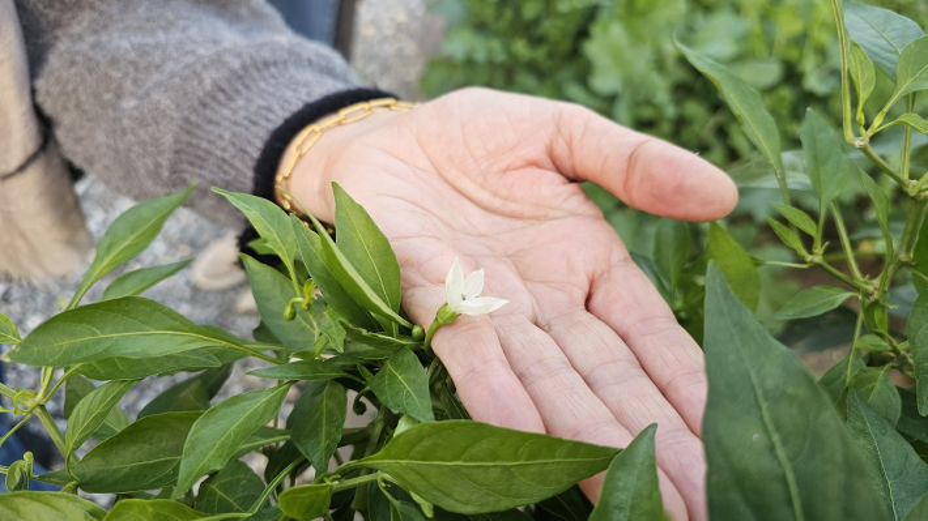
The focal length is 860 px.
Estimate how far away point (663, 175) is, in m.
0.29
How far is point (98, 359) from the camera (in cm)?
21.1
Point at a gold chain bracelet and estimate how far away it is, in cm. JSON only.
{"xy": [318, 132], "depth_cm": 36.4}
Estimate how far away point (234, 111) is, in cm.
37.8
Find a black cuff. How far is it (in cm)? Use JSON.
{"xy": [285, 139], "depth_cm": 36.6}
